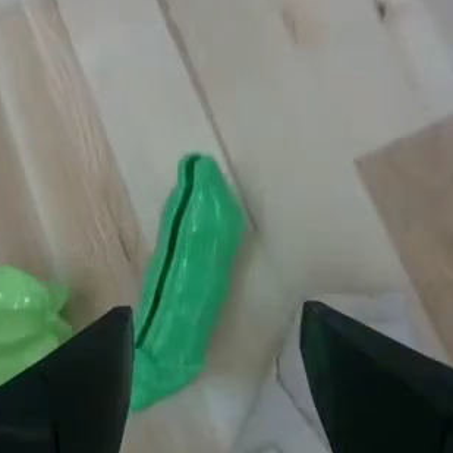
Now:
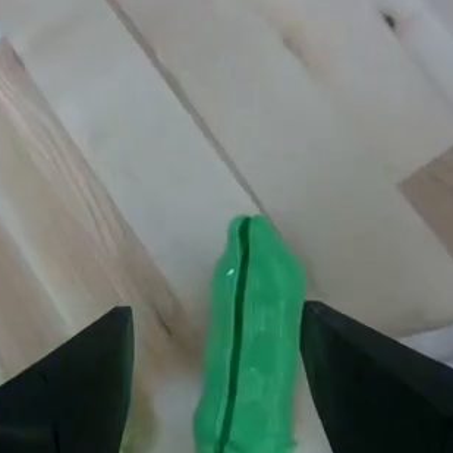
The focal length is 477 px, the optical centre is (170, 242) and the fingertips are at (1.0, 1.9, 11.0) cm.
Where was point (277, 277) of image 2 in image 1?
[216, 215]
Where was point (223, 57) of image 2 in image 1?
[226, 22]
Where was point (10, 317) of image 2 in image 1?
[2, 217]
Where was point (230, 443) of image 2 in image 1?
[145, 347]
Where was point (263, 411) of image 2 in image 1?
[179, 326]
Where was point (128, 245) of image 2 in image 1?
[109, 173]
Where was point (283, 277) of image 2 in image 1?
[221, 216]
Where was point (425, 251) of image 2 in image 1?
[366, 226]
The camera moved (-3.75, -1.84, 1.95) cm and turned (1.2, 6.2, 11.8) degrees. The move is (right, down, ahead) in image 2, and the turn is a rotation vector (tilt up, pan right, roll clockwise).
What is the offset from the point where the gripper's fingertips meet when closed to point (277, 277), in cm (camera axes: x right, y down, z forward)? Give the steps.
Same point in image 1: (216, 215)
Lens distortion: small
Corrected for the turn = (216, 215) rotated by (-1.2, -6.2, -11.8) degrees = (159, 222)
Parallax in x = 159 - 277 = -118 px
Pixels from centre = 159 - 170 = -11 px
Depth = (focal length * move right - pixels from centre * move ahead) / parallax = (477 * (-3.75) - (-11) * 1.95) / (-118) = (-1788.75 - (-21.45)) / (-118) = -1767.3 / (-118) = 15.0 cm
Right of the camera = (x - centre x) * depth / focal length = (277 - 170) * 15.0 / 477 = 3.4 cm
Down from the camera = (y - centre y) * depth / focal length = (277 - 242) * 15.0 / 477 = 1.1 cm
Offset = (right, down, depth) - fingertips = (3.4, 1.1, 15.0) - (1.0, 1.9, 11.0) = (2.4, -0.8, 4.0) cm
Between the fingers? no
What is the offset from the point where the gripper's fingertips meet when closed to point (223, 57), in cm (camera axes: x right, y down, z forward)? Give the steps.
Same point in image 1: (226, 22)
Lens distortion: small
Corrected for the turn = (226, 22) rotated by (-1.2, -6.2, -11.8) degrees = (130, 33)
Parallax in x = 130 - 223 = -93 px
Pixels from centre = 130 - 170 = -40 px
Depth = (focal length * move right - pixels from centre * move ahead) / parallax = (477 * (-3.75) - (-40) * 1.95) / (-93) = (-1788.75 - (-78)) / (-93) = -1710.75 / (-93) = 18.4 cm
Right of the camera = (x - centre x) * depth / focal length = (223 - 170) * 18.4 / 477 = 2.0 cm
Down from the camera = (y - centre y) * depth / focal length = (57 - 242) * 18.4 / 477 = -7.1 cm
Offset = (right, down, depth) - fingertips = (2.0, -7.1, 18.4) - (1.0, 1.9, 11.0) = (1.0, -9.0, 7.4) cm
Between the fingers? no
